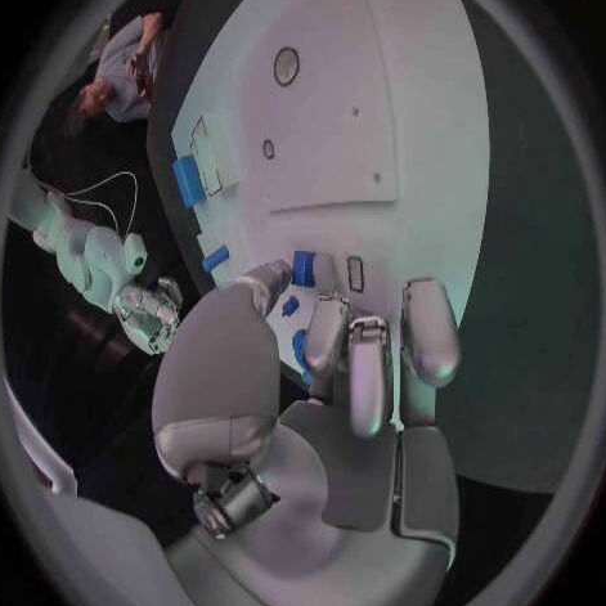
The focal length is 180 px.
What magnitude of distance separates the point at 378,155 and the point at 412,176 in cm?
2.0

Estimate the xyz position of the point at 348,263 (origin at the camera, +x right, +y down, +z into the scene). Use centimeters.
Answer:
(3.2, -2.3, 12.3)

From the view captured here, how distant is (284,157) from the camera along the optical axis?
11.1 cm

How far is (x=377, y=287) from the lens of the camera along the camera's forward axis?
0.117 metres

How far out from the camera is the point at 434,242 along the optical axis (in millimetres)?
81

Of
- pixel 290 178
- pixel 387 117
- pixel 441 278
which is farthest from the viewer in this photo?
pixel 290 178

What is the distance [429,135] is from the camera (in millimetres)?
57

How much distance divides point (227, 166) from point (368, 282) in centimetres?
16.2

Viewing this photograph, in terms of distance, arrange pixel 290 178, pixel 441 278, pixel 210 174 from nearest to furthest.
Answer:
pixel 441 278
pixel 290 178
pixel 210 174

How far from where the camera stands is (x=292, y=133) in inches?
3.82

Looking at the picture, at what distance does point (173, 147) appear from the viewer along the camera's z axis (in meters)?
0.228

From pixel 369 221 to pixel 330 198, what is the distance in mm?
28

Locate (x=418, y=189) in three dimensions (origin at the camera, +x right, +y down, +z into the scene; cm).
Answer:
(6.2, -4.8, 7.4)

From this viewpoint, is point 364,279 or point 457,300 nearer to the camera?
point 457,300

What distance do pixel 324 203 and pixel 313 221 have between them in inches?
0.71

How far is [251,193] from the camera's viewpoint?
6.20 inches

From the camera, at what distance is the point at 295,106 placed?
8.6cm

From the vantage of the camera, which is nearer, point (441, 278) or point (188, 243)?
point (441, 278)

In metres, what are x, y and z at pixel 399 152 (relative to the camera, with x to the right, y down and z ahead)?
(0.050, -0.063, 0.071)

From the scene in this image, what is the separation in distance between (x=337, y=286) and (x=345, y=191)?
0.197 feet

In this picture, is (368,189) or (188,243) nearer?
(368,189)

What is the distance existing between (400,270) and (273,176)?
4.33 inches

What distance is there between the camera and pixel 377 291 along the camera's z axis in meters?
0.118
